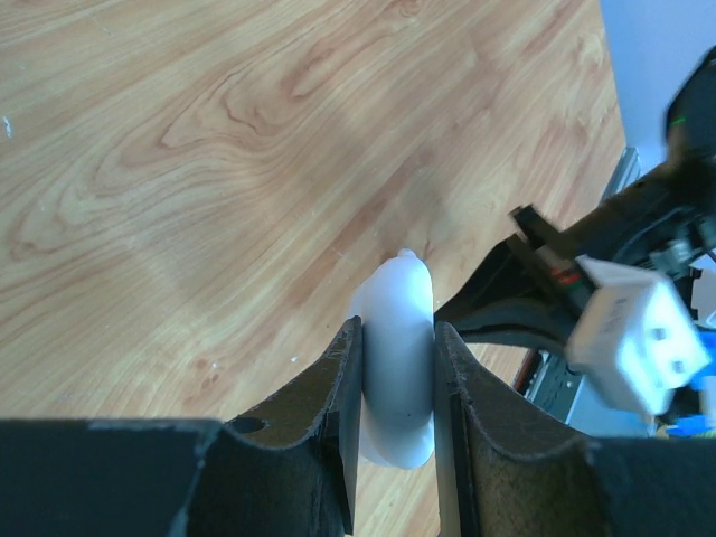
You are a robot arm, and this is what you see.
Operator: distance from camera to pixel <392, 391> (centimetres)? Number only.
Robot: 13.3
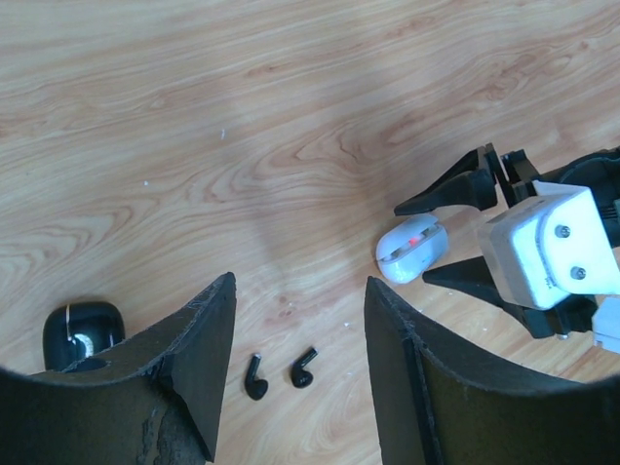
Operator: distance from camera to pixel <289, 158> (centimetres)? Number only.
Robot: 32.3
